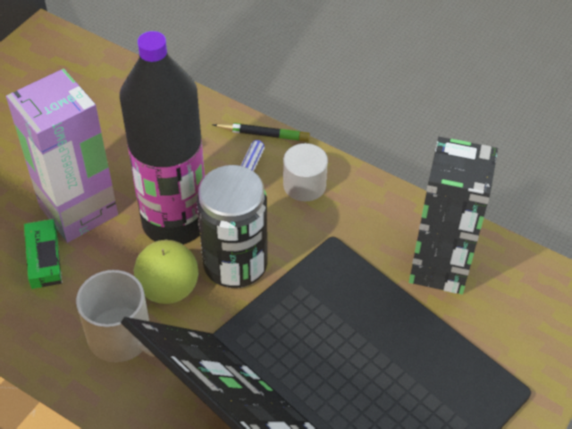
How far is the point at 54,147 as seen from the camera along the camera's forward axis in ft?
3.72

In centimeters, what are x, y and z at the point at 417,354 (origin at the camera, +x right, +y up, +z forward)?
(15.5, -16.5, 115.6)

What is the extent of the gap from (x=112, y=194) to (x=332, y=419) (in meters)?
0.41

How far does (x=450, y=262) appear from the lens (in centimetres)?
117.7

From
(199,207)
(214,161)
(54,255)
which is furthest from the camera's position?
(214,161)

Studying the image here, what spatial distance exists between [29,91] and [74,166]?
0.10 m

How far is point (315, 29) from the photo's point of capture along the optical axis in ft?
9.48

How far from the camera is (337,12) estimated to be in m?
2.94

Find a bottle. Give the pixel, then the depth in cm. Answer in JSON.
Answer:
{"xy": [164, 141], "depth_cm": 110.7}

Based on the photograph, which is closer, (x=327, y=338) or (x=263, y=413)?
(x=263, y=413)

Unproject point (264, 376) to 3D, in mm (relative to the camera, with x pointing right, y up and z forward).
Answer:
(-24, -188, 1136)

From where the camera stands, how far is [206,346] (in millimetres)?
1098

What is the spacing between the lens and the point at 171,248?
46.31 inches

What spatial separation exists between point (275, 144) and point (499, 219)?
1.23 m

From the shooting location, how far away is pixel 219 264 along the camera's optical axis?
3.880ft

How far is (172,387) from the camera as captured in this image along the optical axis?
114.0cm

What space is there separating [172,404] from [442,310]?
0.35 meters

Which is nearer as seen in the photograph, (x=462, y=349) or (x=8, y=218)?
(x=462, y=349)
